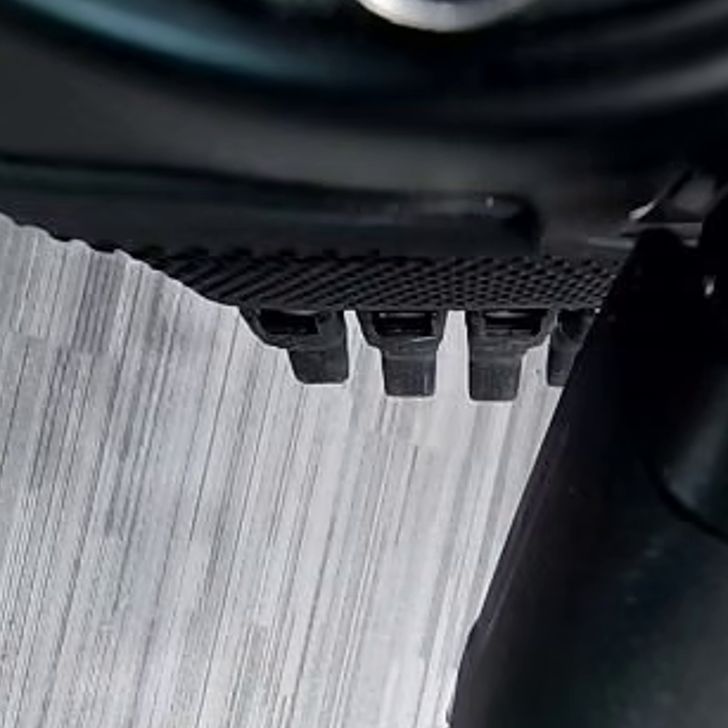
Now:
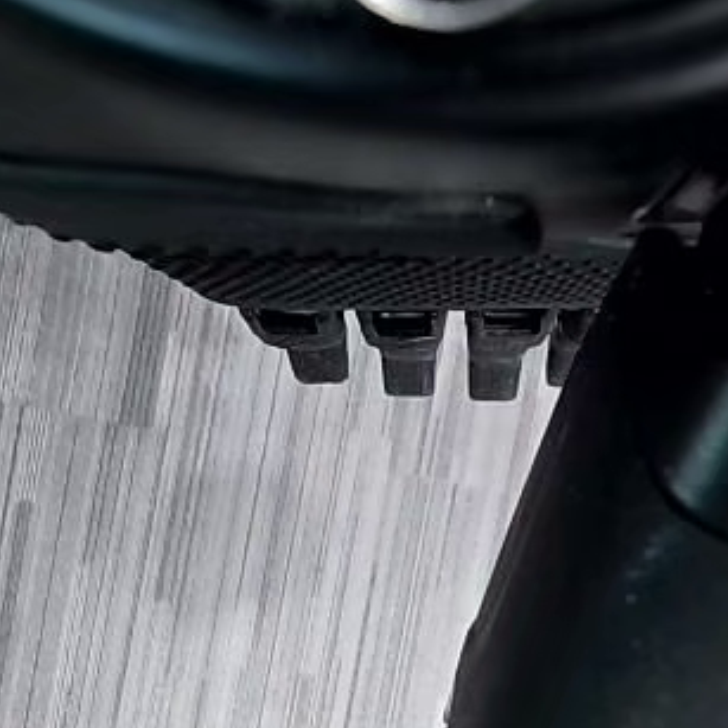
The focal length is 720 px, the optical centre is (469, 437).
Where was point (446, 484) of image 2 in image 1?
[408, 445]
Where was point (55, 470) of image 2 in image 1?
[3, 391]
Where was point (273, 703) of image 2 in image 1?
[223, 650]
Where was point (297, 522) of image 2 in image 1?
[254, 468]
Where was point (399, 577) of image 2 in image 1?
[356, 533]
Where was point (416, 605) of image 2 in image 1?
[372, 564]
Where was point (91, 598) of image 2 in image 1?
[36, 526]
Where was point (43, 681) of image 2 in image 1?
out of view
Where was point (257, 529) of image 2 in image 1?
[212, 471]
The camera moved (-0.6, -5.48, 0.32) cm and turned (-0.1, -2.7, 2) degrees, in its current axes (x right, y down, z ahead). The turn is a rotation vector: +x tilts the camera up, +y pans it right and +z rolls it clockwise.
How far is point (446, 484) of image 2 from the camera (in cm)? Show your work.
Match in image 1: (408, 445)
Lens distortion: small
Corrected for the turn = (408, 445) rotated by (0.1, 2.7, -2) degrees = (442, 445)
Disparity in y = 445 − 484 = -39 px
Pixels from centre = 445 − 437 = 8 px
Depth = (focal length × move down − pixels from centre × move ahead) / disparity = (720 × (-5.48) − 8 × 0.32) / (-39) = (-3945.6 − 2.56) / (-39) = -3948.16 / (-39) = 101.2 cm
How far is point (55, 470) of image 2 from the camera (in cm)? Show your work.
Match in image 1: (3, 391)
Lens distortion: small
Corrected for the turn = (3, 391) rotated by (0.1, 2.7, -2) degrees = (48, 406)
Disparity in y = 406 − 470 = -64 px
Pixels from centre = 406 − 437 = -31 px
Depth = (focal length × move down − pixels from centre × move ahead) / disparity = (720 × (-5.48) − (-31) × 0.32) / (-64) = (-3945.6 − (-9.92)) / (-64) = -3935.68 / (-64) = 61.5 cm
